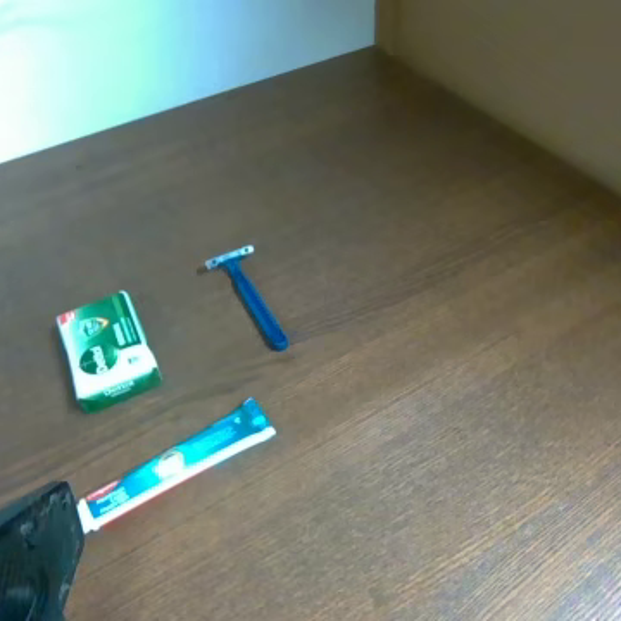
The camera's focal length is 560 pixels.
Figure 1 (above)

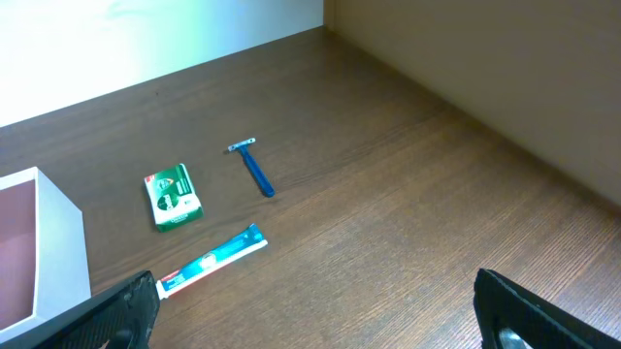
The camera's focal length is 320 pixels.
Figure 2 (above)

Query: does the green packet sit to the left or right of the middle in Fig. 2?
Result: Left
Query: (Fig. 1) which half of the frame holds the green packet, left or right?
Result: Left
